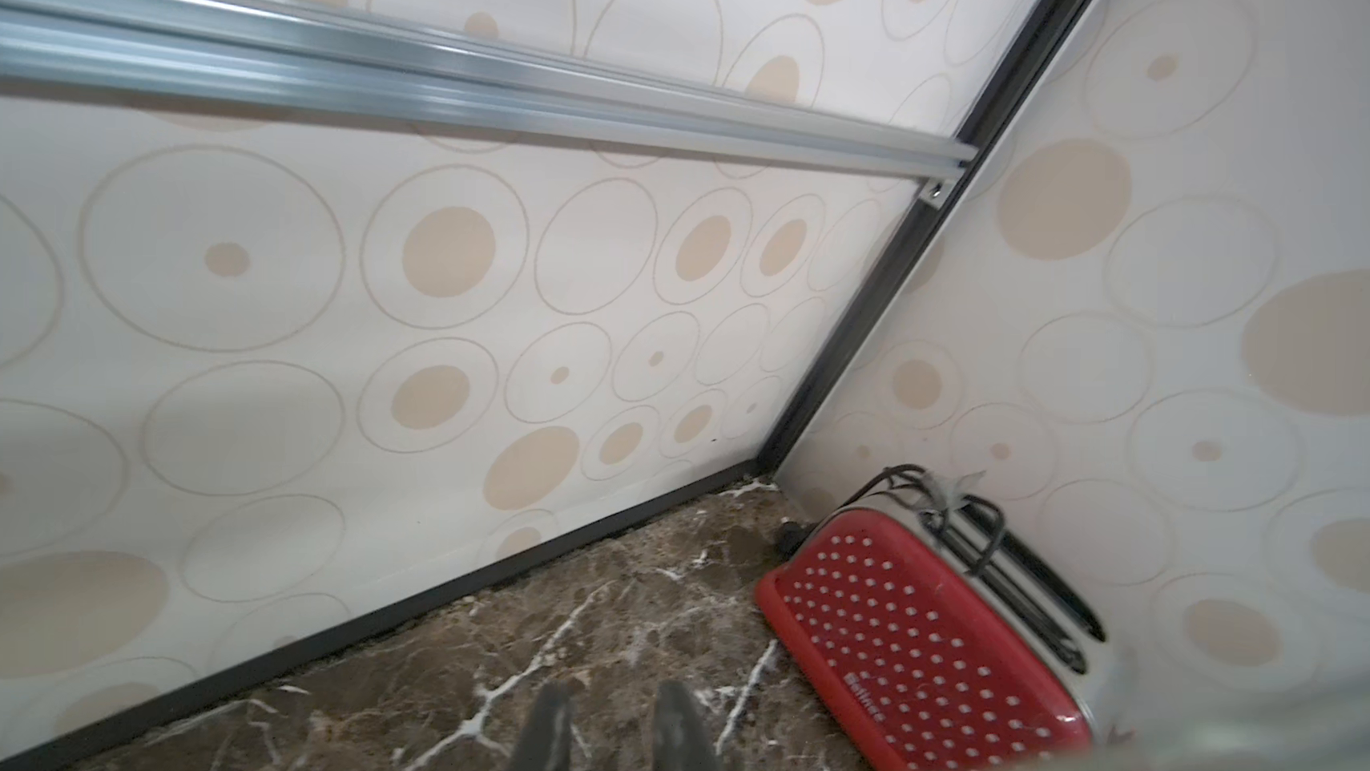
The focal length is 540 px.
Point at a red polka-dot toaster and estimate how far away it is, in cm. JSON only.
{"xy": [968, 672], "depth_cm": 42.8}
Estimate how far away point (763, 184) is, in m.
0.45
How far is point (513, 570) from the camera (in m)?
0.57
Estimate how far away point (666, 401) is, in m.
0.59
